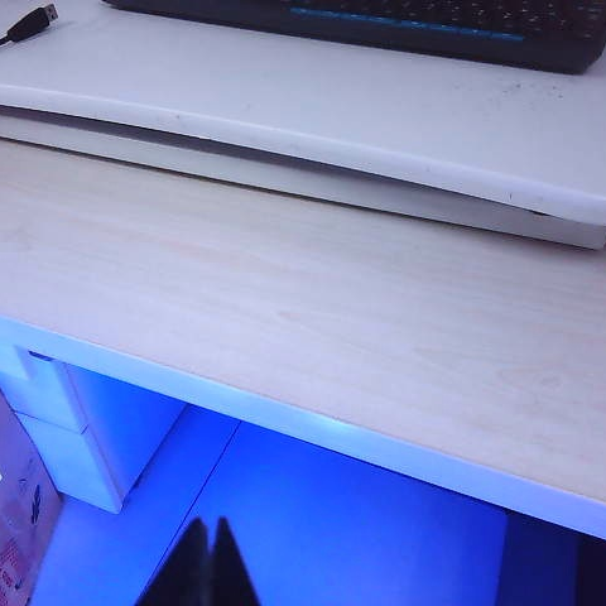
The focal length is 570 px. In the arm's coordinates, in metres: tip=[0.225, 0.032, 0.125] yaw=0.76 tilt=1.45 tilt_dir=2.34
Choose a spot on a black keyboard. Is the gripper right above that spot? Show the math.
Black keyboard: pixel (386, 23)
Spot straight below the gripper: below the image
Offset right in the image ≈ 0.088 m
Offset up in the image ≈ 0.416 m
Image right, in the arm's axes = (cos(yaw), sin(yaw)) = (cos(0.76), sin(0.76)) = (0.725, 0.689)
Image up, in the arm's axes = (-sin(yaw), cos(yaw)) = (-0.689, 0.725)
Move = offset right · image right + offset up · image up = 0.088 · (0.725, 0.689) + 0.416 · (-0.689, 0.725) = (-0.223, 0.362) m
New position = tip + move = (0.225, 0.032) + (-0.223, 0.362) = (0.002, 0.394) m
Length of the move = √((-0.223)² + 0.362²) = 0.425 m
Lined up (within 0.02 m)? 0.425 ≥ 0.02, so no
